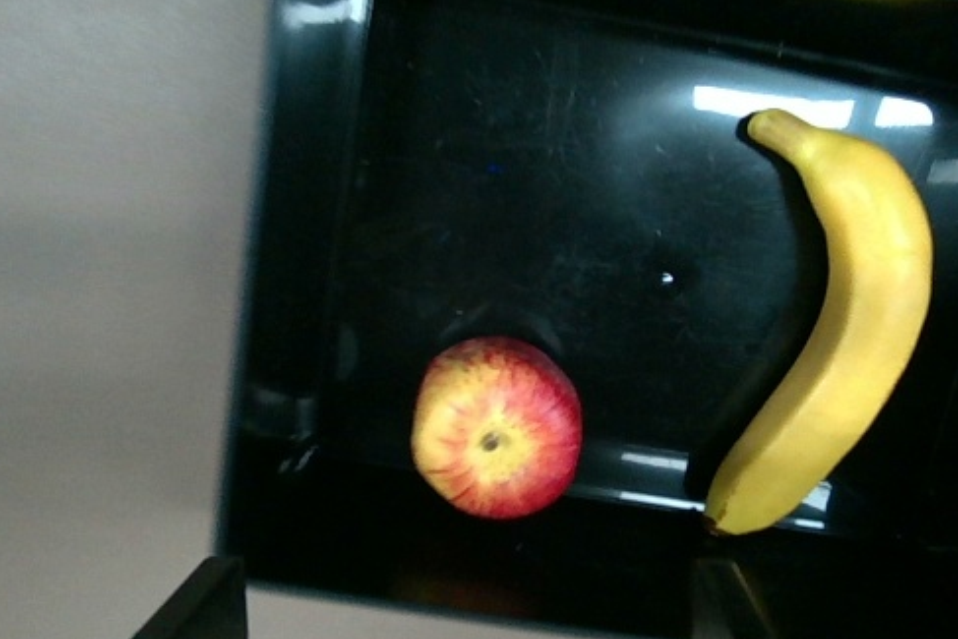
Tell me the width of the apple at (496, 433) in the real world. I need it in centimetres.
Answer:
roughly 6.5 centimetres
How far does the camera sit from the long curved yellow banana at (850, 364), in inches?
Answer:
roughly 12.3 inches
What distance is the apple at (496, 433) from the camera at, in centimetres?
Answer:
roughly 29.5 centimetres
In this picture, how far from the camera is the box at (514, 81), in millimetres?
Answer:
roughly 330 millimetres
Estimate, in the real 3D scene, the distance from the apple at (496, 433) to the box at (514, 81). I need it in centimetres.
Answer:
roughly 15.1 centimetres
